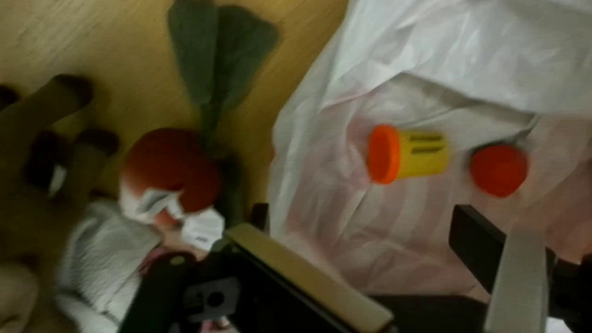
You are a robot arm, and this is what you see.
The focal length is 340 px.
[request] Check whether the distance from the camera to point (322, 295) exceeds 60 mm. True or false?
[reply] True.
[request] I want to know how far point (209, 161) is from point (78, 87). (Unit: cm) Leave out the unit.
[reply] 12.1
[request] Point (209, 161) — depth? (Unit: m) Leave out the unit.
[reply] 0.278
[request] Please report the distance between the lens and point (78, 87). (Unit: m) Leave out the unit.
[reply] 0.276
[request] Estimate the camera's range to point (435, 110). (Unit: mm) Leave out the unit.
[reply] 298
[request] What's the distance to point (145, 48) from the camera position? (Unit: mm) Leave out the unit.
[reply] 284
